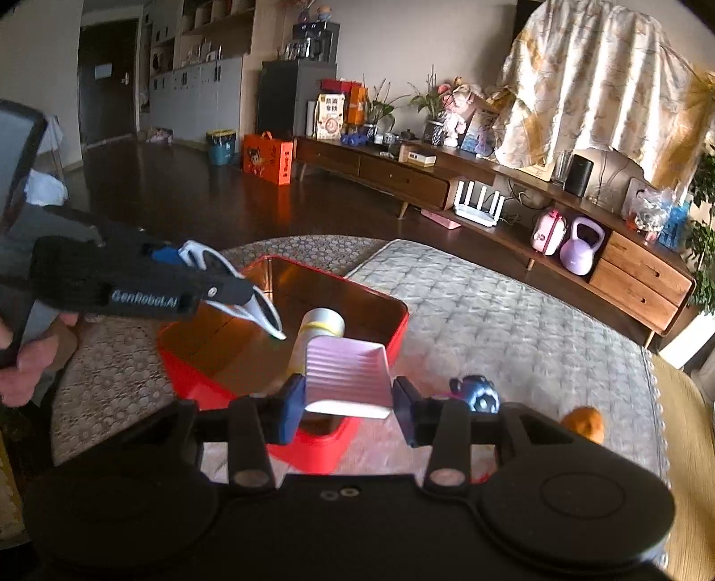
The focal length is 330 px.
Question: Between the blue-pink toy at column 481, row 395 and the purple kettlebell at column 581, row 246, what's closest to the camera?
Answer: the blue-pink toy

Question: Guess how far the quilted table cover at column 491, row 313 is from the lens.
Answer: 44.8 cm

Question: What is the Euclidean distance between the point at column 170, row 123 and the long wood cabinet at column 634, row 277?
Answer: 462.5 cm

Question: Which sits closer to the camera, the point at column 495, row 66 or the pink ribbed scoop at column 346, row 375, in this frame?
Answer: the pink ribbed scoop at column 346, row 375

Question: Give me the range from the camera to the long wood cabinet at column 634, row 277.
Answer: 109.8 cm

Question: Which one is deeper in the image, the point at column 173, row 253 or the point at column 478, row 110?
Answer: the point at column 478, row 110

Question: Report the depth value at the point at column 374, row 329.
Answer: 37.1 cm

